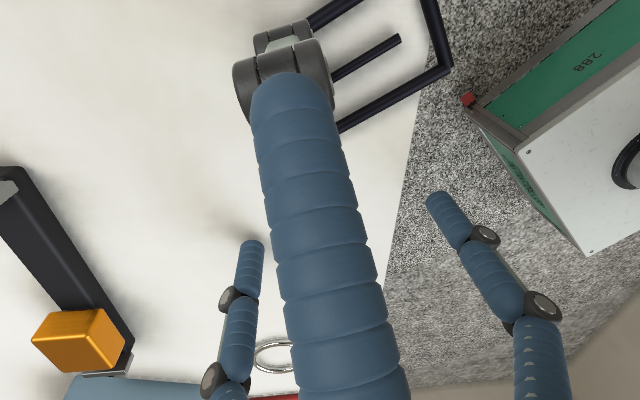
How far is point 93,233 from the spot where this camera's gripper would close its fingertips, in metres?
0.151

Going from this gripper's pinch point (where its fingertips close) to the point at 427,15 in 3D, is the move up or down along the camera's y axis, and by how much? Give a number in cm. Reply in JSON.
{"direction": "up", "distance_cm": 6.8}

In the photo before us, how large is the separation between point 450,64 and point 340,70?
5.2 centimetres

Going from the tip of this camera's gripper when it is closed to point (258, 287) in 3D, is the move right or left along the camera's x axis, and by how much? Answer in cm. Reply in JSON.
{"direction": "left", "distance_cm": 4.0}

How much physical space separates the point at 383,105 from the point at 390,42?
0.028 m

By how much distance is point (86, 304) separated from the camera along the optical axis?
0.207m

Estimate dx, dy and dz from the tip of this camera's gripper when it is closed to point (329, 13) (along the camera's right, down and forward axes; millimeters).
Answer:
(-2, -66, -48)

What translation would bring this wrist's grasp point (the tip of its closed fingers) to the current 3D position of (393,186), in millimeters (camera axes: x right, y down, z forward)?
(40, 3, 15)

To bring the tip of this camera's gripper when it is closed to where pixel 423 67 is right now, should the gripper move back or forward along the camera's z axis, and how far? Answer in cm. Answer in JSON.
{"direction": "back", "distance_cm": 2.5}

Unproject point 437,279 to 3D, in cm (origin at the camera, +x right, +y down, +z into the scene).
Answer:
(56.2, 38.0, 146.5)

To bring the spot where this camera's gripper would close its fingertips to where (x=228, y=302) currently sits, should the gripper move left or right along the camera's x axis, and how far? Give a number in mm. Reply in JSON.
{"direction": "left", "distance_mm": 54}

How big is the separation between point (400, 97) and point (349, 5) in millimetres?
47

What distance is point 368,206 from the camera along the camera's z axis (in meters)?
0.198

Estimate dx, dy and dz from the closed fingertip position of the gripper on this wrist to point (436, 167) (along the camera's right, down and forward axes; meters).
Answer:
(0.408, -0.104, 0.912)

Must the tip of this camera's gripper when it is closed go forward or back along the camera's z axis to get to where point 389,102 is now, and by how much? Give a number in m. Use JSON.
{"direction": "back", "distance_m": 0.024}

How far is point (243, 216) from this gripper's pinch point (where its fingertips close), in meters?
0.061

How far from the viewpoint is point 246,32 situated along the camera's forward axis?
13.5cm

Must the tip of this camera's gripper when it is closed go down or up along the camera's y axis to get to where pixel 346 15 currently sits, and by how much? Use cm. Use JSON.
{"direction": "up", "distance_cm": 7.0}

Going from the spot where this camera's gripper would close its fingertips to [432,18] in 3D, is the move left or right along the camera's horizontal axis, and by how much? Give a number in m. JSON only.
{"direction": "right", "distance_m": 0.043}

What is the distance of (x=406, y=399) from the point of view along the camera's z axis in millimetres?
41
